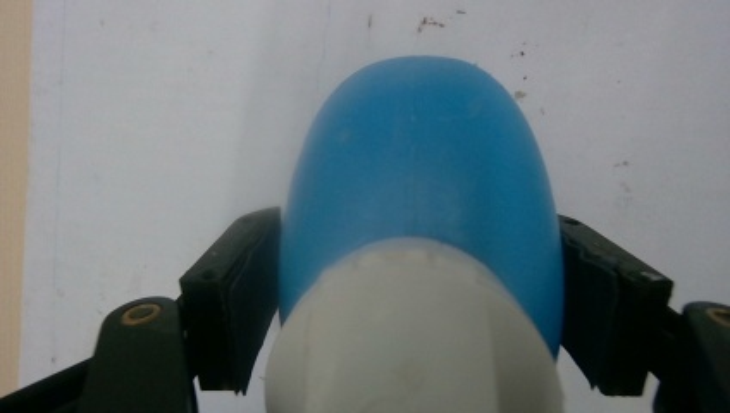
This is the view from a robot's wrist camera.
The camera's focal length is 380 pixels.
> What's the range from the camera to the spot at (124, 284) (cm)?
26.1 centimetres
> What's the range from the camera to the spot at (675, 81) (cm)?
19.7 centimetres
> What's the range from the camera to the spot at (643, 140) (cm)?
20.2 centimetres
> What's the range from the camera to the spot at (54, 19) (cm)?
24.5 centimetres
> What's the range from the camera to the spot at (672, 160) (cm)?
20.1 centimetres
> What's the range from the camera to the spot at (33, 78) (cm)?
25.3 centimetres
